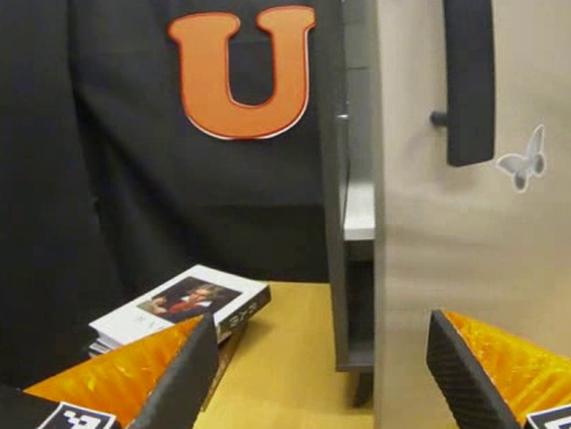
Compute the depth difference, the spot at column 330, row 251 minus the spot at column 460, row 359. Tell me briefly.
Answer: Around 12.3 inches deeper.
Tell me the distance from the camera to the spot at column 149, row 63. Tell me briefly.
Answer: Maybe 33.9 inches.
Need the closer of the spot at column 61, row 299 and the spot at column 172, row 8 to the camera. Answer in a sentence.
Answer: The spot at column 172, row 8 is closer to the camera.
Camera-to-spot at column 269, row 334 range? Tell me briefly.
Answer: 30.1 inches or so.
